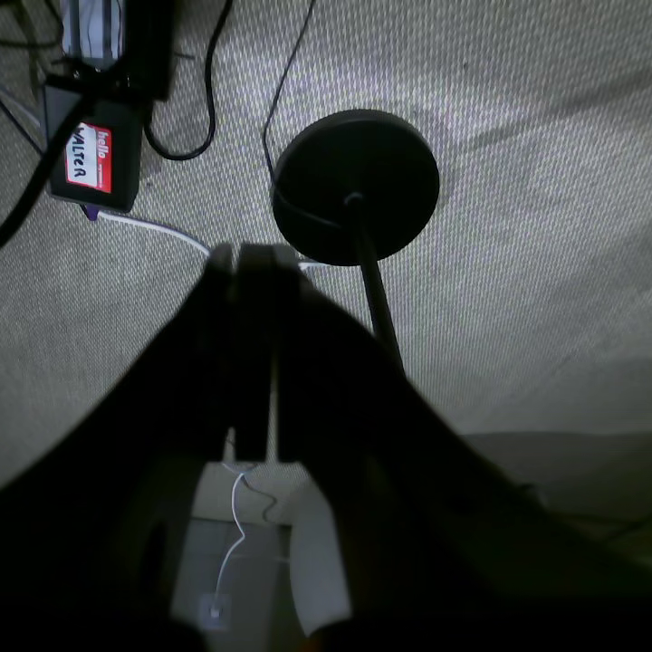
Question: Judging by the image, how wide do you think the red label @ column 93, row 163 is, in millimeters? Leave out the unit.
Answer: 49

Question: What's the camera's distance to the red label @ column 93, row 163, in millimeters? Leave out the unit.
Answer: 533

